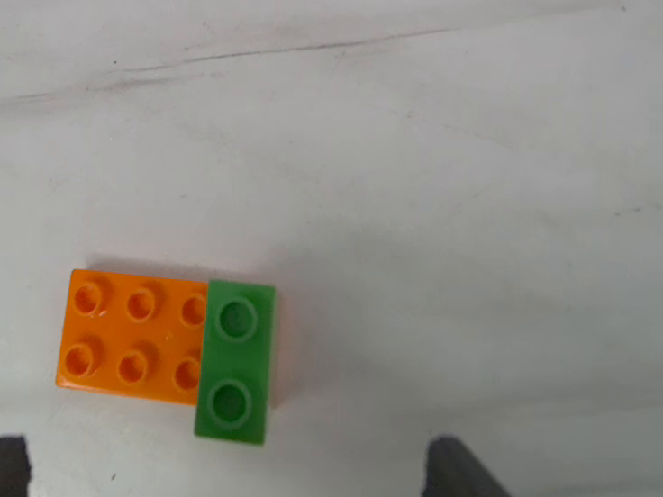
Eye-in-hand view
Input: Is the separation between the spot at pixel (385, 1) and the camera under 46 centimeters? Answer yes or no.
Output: yes
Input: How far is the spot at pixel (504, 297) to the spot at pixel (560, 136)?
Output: 4.9 centimeters
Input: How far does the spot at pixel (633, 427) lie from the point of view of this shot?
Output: 18.8 centimeters
